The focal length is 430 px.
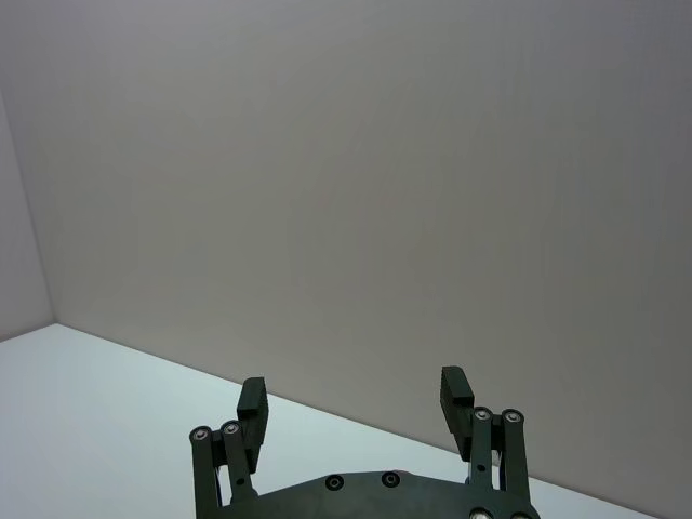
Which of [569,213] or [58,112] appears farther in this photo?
[58,112]

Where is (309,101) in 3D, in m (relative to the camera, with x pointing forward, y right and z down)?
(0.409, -0.032, -0.153)

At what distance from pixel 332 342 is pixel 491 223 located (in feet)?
0.717

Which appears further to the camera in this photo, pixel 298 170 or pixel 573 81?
pixel 298 170

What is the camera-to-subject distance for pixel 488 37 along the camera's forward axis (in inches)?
12.70

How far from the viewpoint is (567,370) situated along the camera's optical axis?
35.6 centimetres

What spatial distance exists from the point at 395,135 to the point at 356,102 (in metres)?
0.049

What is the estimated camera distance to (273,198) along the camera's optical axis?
1.515 ft

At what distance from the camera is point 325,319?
1.548 ft

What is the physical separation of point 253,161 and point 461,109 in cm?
22.4

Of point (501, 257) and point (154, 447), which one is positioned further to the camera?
point (154, 447)

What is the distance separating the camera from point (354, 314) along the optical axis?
45.2 cm

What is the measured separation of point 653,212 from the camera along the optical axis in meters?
0.299

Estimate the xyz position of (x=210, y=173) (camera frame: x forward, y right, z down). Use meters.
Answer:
(0.490, -0.154, -0.100)

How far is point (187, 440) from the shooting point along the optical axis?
0.456 metres

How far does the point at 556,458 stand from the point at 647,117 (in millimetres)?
292

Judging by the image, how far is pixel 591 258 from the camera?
32.6cm

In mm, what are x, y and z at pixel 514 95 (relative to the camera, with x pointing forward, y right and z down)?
(324, 131, -126)

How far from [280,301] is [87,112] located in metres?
0.363

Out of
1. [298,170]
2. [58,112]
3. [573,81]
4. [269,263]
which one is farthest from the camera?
[58,112]

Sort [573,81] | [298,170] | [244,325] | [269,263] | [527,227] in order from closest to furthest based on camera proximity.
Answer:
[573,81], [527,227], [298,170], [269,263], [244,325]

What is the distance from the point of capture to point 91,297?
68.1 centimetres

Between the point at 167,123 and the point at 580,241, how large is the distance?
0.451 meters
